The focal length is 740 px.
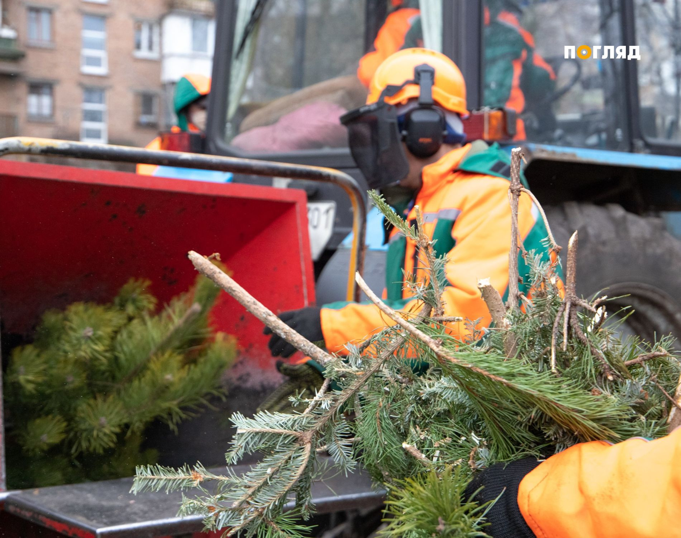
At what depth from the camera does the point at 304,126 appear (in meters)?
3.40

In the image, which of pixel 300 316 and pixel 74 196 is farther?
pixel 74 196

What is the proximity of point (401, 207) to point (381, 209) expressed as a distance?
4.29ft

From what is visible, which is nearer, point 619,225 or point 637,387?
point 637,387

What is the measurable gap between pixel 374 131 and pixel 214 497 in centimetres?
146

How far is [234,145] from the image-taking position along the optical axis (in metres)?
3.72

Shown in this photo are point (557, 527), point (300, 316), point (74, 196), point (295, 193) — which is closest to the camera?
point (557, 527)

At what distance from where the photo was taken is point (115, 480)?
185 centimetres

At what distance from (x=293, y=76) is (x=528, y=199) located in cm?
181

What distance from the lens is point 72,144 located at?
193 cm

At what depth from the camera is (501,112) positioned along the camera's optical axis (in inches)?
102

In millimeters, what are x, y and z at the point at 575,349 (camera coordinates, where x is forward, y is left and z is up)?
(1019, -326, -111)

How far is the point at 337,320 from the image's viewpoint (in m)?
1.78

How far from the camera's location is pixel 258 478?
1084 mm

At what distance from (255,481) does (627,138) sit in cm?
283

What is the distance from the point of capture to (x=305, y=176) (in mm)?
2414

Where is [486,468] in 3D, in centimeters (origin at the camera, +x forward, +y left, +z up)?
(100, -20, -27)

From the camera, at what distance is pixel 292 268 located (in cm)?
261

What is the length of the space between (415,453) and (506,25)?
240 centimetres

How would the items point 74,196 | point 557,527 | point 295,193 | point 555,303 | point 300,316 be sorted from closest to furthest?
point 557,527
point 555,303
point 300,316
point 74,196
point 295,193

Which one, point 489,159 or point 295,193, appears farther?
point 295,193

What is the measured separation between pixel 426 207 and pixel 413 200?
155 mm

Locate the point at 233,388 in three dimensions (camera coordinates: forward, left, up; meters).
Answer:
(2.60, 0.38, -0.42)
